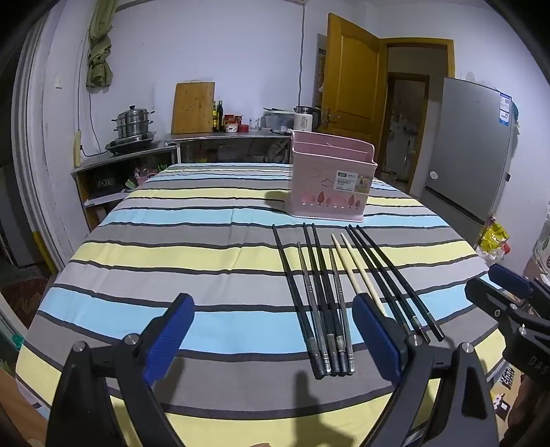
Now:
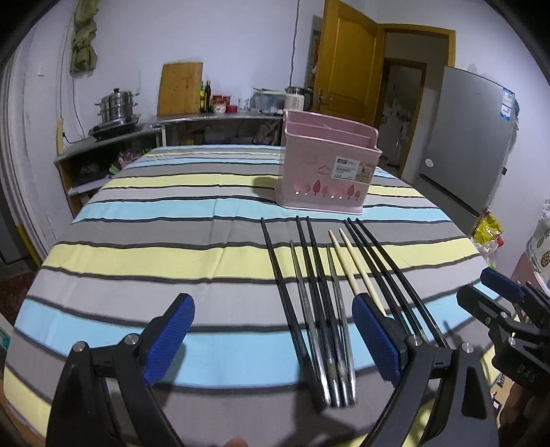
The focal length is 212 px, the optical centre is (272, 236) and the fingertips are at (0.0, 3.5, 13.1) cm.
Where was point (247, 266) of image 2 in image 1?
[260, 261]
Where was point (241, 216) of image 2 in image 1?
[255, 223]
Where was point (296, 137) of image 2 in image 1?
[302, 155]
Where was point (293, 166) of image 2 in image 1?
[299, 180]
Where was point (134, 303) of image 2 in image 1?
[163, 289]
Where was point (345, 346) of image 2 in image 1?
[343, 325]
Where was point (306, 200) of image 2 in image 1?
[312, 209]
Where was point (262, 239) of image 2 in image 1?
[274, 241]
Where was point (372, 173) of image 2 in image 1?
[370, 184]
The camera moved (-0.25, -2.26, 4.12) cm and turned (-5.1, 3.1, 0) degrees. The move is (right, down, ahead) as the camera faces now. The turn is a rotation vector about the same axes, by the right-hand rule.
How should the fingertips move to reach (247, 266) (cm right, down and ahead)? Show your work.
Same point in image 1: (260, 261)
Lens distortion: small
Corrected for the turn = (260, 261) rotated by (5.1, -3.1, 0) degrees = (249, 242)
Parallax in y = 242 - 266 = -24 px
Pixels from centre = 242 - 236 = 6 px
Depth = (focal length * move down - pixels from centre * move ahead) / parallax = (212 * (-2.26) - 6 * 4.12) / (-24) = (-479.12 - 24.72) / (-24) = -503.84 / (-24) = 21.0 cm
Right of the camera = (x - centre x) * depth / focal length = (247 - 272) * 21.0 / 212 = -2.5 cm
Down from the camera = (y - centre y) * depth / focal length = (266 - 236) * 21.0 / 212 = 3.0 cm
Offset = (right, down, depth) - fingertips = (-2.5, 3.0, 21.0) - (0.0, 3.5, 13.1) = (-2.5, -0.5, 7.9) cm
Between the fingers? no
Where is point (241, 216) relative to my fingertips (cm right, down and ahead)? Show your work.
Same point in image 1: (255, 223)
Lens distortion: small
Corrected for the turn = (255, 223) rotated by (5.1, -3.1, 0) degrees = (243, 204)
Parallax in y = 204 - 216 = -12 px
Pixels from centre = 204 - 236 = -32 px
Depth = (focal length * move down - pixels from centre * move ahead) / parallax = (212 * (-2.26) - (-32) * 4.12) / (-12) = (-479.12 - (-131.84)) / (-12) = -347.28 / (-12) = 28.9 cm
Right of the camera = (x - centre x) * depth / focal length = (241 - 272) * 28.9 / 212 = -4.2 cm
Down from the camera = (y - centre y) * depth / focal length = (216 - 236) * 28.9 / 212 = -2.7 cm
Offset = (right, down, depth) - fingertips = (-4.2, -2.7, 28.9) - (0.0, 3.5, 13.1) = (-4.2, -6.2, 15.8) cm
Between the fingers? no
